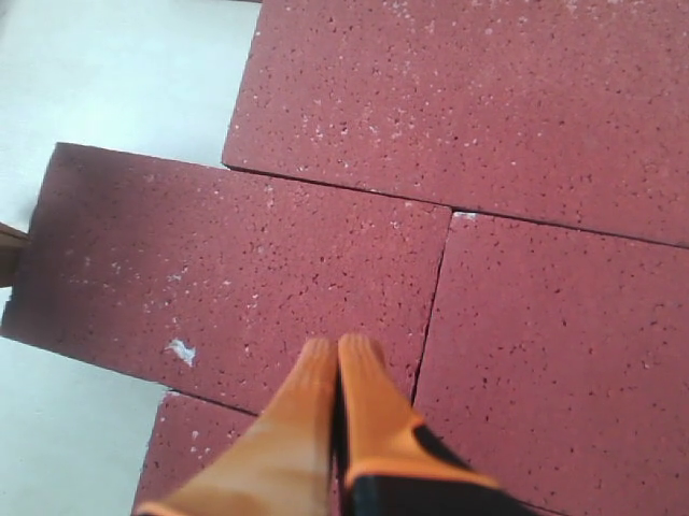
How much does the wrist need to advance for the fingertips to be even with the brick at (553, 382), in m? approx. 0.092 meters
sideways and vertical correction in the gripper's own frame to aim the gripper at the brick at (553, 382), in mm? 93 millimeters to the right, then 68 millimeters down
